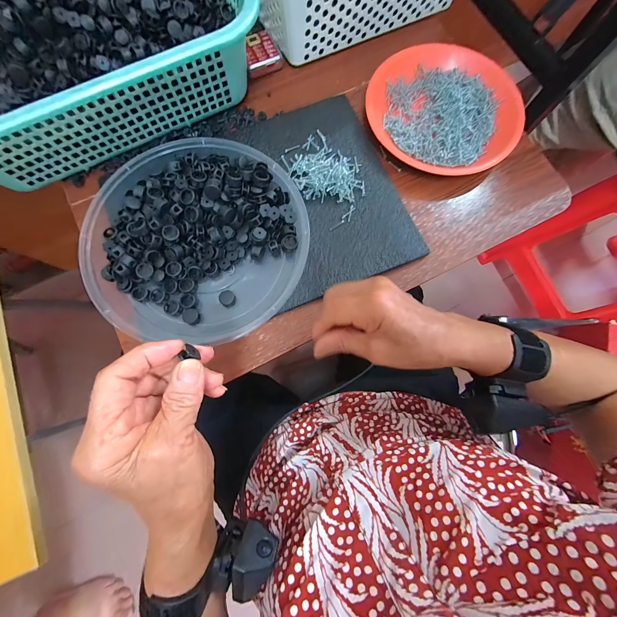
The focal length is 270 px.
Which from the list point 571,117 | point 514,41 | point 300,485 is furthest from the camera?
point 571,117

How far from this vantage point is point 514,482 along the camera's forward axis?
0.200 meters

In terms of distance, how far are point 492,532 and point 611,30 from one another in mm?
602

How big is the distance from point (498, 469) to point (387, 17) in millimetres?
549

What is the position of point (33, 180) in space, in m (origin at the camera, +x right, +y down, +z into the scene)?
(-0.328, -0.153, 0.325)

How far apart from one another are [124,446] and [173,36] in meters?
0.451

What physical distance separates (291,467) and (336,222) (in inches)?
11.02

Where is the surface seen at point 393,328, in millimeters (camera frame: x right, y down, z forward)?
(62, 15, 198)

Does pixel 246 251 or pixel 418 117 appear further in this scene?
pixel 418 117

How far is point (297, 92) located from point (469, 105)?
0.755 feet

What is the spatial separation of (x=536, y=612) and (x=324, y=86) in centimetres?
53.8

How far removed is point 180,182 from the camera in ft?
0.961

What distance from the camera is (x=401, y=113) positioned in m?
0.365

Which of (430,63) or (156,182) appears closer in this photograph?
(156,182)

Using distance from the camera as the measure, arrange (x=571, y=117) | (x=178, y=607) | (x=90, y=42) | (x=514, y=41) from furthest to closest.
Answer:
(x=571, y=117) → (x=514, y=41) → (x=90, y=42) → (x=178, y=607)

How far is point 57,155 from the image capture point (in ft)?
1.021

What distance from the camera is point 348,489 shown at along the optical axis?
0.724 ft

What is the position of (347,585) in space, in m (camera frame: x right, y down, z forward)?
(0.026, 0.185, 0.182)

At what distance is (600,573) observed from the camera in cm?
14.3

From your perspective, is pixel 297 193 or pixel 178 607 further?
pixel 297 193

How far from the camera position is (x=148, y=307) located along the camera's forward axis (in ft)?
1.001

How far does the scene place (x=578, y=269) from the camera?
865mm

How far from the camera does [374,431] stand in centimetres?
28.3
